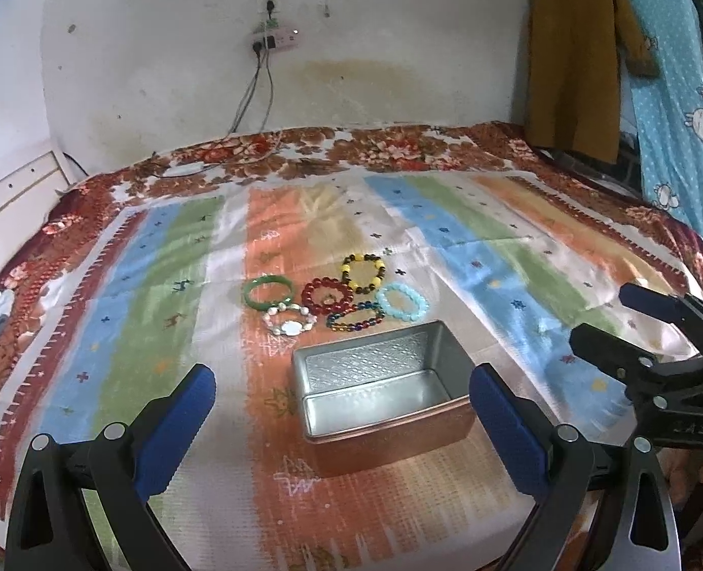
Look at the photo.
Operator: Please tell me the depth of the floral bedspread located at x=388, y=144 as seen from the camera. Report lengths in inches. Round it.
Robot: 40 inches.
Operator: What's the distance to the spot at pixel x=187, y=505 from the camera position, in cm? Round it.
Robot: 18 centimeters.
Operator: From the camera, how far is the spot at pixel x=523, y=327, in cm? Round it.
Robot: 36 centimeters.
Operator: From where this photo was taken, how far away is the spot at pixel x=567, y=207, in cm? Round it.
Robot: 73 centimeters.
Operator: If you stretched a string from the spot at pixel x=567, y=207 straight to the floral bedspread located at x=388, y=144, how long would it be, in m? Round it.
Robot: 0.64 meters.
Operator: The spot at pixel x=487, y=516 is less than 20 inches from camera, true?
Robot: Yes.
